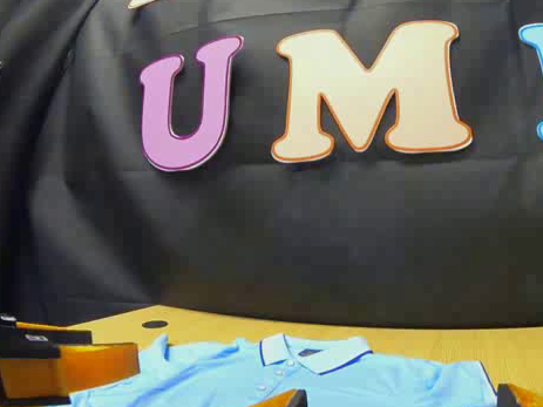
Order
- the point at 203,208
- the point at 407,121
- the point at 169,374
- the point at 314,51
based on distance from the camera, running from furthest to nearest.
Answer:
the point at 203,208 → the point at 314,51 → the point at 407,121 → the point at 169,374

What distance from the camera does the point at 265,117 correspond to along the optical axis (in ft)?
2.31

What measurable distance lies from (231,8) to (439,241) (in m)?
0.73

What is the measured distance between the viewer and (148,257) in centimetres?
82.4

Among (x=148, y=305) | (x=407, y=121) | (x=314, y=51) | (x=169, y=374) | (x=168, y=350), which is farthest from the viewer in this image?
(x=148, y=305)

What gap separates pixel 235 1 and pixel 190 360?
32.30 inches

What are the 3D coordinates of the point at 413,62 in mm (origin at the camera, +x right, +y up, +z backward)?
(236, 296, -604)

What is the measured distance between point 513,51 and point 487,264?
449mm

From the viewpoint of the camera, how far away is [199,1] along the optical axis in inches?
31.52

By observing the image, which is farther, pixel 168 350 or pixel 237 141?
pixel 237 141

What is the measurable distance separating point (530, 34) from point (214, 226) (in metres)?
0.74

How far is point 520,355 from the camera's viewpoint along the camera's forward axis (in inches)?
14.24

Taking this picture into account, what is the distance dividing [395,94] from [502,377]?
0.54 meters

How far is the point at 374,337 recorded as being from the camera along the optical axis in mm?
537

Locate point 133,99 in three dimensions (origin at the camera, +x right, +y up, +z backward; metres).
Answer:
(-0.357, 0.280, -0.843)

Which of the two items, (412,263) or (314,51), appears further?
(314,51)

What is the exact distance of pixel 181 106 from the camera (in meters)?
0.78

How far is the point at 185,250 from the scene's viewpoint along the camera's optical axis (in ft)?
2.54

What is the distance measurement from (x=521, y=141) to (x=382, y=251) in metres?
0.32

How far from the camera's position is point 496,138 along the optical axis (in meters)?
0.53

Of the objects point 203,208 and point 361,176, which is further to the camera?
point 203,208

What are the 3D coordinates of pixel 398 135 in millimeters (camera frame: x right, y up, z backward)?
(209, 134, -602)

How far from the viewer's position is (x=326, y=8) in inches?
27.11
